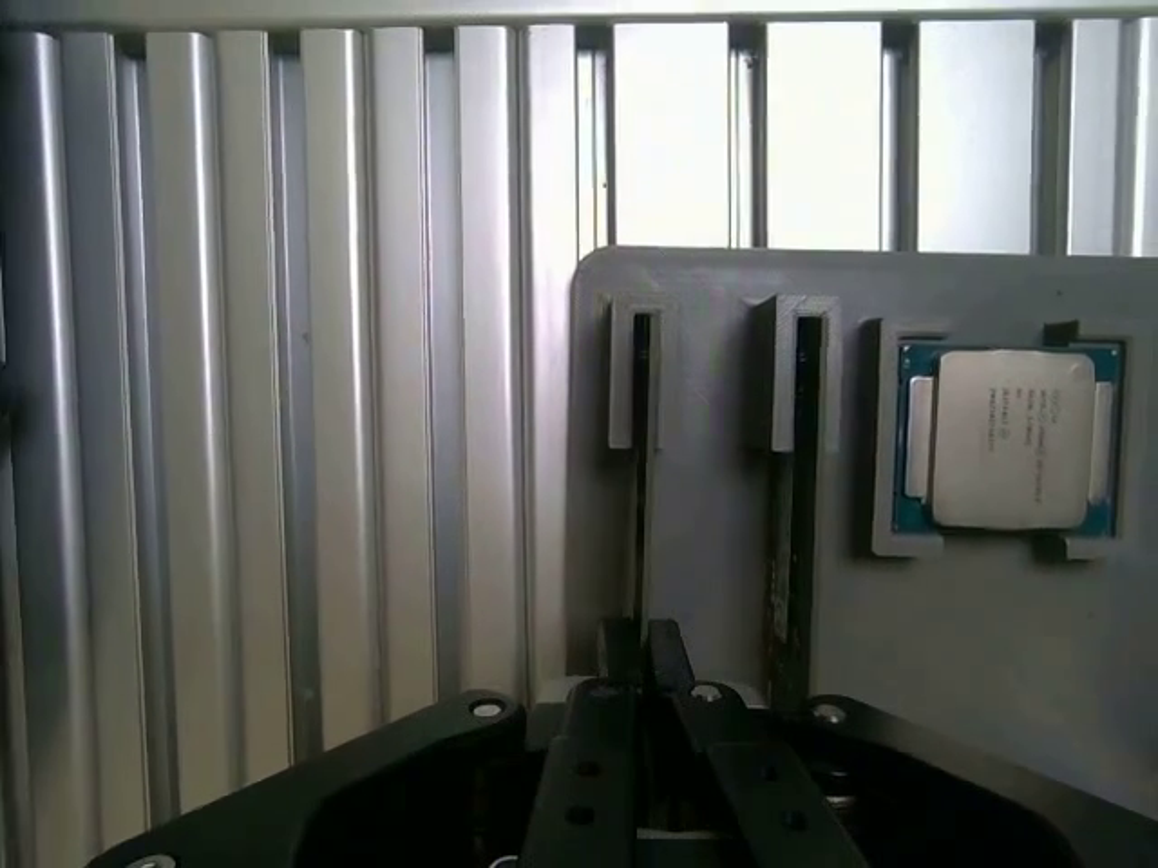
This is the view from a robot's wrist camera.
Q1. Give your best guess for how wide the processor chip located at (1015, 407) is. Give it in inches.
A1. 1.5 inches

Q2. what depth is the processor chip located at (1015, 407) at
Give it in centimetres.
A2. 16.6 centimetres

